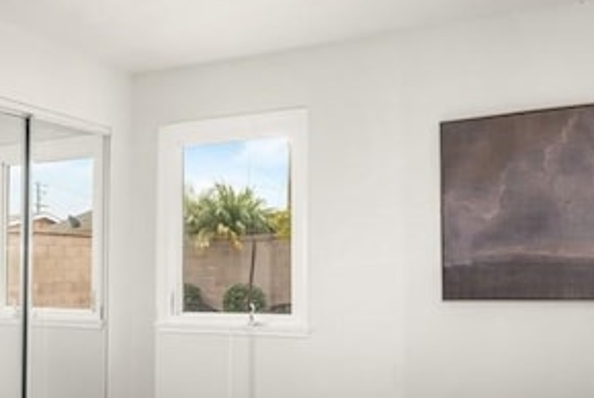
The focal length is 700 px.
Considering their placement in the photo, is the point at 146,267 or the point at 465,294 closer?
the point at 465,294

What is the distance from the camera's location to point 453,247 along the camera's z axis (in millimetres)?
3712

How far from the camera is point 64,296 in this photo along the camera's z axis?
13.5ft

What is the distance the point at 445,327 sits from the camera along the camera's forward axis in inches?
146

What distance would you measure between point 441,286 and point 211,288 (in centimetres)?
149

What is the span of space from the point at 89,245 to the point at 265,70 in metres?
1.55

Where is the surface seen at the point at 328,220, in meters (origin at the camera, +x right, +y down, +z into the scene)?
(0.18, 0.13, 4.07)

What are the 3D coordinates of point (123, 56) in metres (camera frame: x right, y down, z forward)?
(-1.08, -0.87, 4.37)

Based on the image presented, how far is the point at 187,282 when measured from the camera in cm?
452

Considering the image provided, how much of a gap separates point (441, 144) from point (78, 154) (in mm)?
2180

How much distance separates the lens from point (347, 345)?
394 centimetres

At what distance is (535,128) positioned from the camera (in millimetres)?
3598

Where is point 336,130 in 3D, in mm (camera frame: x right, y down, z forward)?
(225, -387, 4101)

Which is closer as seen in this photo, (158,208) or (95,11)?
(95,11)

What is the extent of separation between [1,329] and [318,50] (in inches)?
94.6

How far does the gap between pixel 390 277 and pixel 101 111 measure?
6.90 feet

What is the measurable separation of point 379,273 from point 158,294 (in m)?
1.51

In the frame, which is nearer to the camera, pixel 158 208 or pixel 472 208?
pixel 472 208

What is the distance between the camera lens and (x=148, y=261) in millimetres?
4557

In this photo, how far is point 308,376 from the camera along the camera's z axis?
4027mm

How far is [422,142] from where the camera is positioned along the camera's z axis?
3.88 m
